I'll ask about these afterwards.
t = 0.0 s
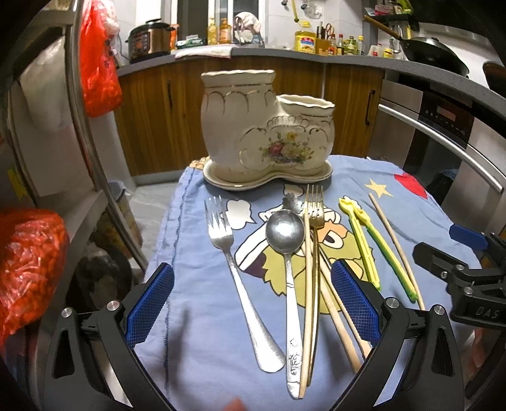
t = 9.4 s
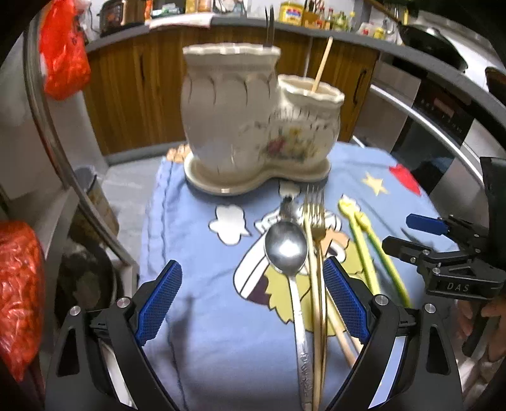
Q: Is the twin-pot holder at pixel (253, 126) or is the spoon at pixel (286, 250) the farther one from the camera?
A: The spoon
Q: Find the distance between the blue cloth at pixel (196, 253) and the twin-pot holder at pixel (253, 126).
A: 11.9 centimetres
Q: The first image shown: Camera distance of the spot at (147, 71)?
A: 70.3 centimetres
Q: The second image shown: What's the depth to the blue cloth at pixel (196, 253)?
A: 16.8 centimetres
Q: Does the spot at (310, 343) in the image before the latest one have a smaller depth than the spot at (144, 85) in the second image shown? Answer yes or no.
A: Yes
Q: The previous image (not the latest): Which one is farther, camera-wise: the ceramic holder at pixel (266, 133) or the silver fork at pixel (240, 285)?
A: The ceramic holder
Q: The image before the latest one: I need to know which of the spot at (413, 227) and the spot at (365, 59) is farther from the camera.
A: The spot at (365, 59)
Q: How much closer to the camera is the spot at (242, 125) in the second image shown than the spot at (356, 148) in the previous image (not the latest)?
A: 59.0 centimetres
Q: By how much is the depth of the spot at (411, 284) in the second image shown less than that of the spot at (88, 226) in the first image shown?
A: 12.6 centimetres
